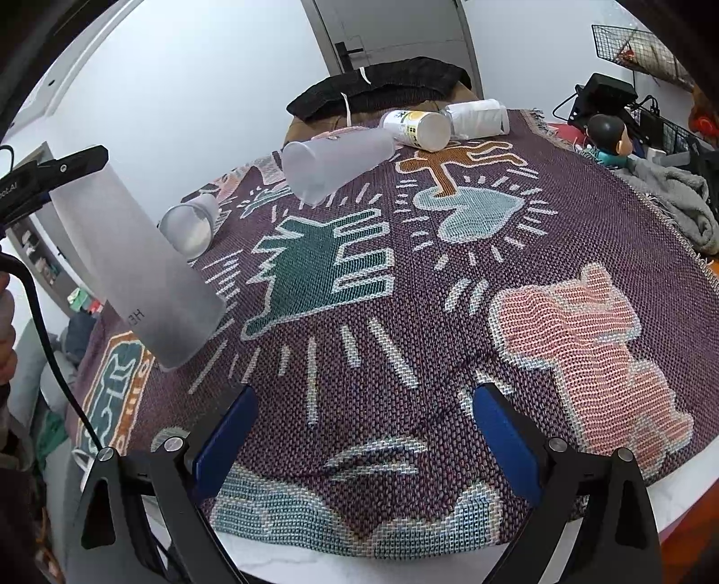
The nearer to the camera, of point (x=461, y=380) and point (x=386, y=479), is point (x=386, y=479).
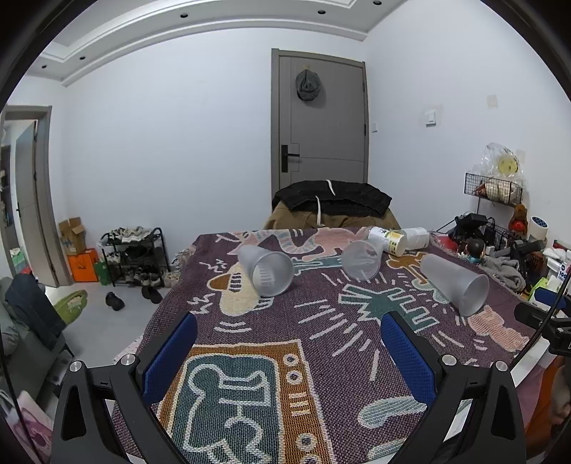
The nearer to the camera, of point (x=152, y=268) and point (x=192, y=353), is point (x=192, y=353).
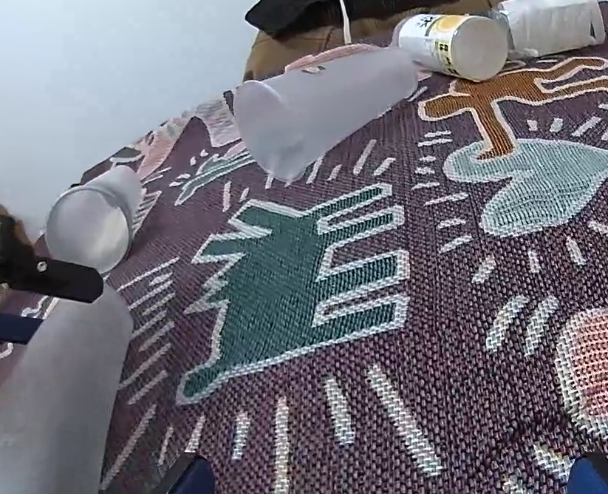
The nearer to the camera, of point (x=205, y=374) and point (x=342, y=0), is point (x=205, y=374).
